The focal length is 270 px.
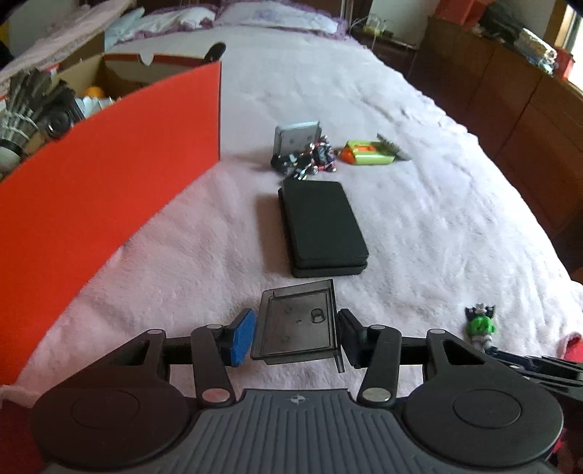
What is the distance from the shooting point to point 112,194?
0.171 m

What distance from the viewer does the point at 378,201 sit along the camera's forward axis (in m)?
0.294

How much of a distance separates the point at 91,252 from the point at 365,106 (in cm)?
51.9

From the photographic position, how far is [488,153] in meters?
1.118

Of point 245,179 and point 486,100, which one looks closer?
point 245,179

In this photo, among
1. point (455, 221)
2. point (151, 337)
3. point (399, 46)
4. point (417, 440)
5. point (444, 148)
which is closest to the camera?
point (417, 440)

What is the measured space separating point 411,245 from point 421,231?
0.097 ft

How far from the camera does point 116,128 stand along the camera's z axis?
145 mm

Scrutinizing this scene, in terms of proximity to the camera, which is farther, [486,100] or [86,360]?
[486,100]

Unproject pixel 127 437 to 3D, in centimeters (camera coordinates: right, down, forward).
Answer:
(-3.6, 4.0, 3.9)

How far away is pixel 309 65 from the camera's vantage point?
627 mm

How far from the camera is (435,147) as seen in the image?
42.1 cm

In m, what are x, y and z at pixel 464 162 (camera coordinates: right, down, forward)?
(0.300, -0.158, 0.409)

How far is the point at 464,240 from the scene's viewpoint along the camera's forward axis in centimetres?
28.4

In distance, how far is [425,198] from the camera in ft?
1.046

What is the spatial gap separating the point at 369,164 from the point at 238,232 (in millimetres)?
203

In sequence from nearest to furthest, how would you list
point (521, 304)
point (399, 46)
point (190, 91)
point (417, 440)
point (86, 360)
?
point (417, 440), point (86, 360), point (190, 91), point (521, 304), point (399, 46)

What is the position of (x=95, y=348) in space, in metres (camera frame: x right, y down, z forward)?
(-0.148, 0.072, 0.149)

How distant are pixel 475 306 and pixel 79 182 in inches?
13.91

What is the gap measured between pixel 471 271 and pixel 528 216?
27.7cm

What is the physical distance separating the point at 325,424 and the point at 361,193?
0.274 m

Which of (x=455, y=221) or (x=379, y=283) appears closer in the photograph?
(x=379, y=283)

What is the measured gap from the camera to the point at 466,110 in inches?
47.65
